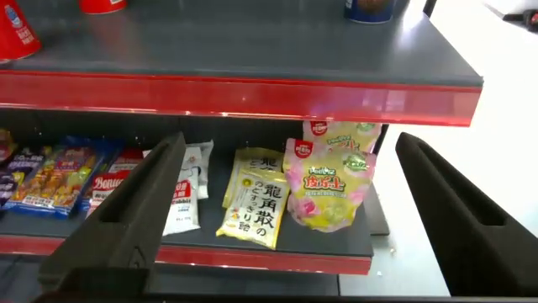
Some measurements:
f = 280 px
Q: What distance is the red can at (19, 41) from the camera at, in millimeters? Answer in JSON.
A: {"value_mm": 294}
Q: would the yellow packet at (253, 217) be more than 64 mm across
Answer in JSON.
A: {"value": true}
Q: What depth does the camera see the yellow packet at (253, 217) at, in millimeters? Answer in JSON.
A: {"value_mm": 615}
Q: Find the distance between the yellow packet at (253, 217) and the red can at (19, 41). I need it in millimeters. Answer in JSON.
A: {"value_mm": 476}
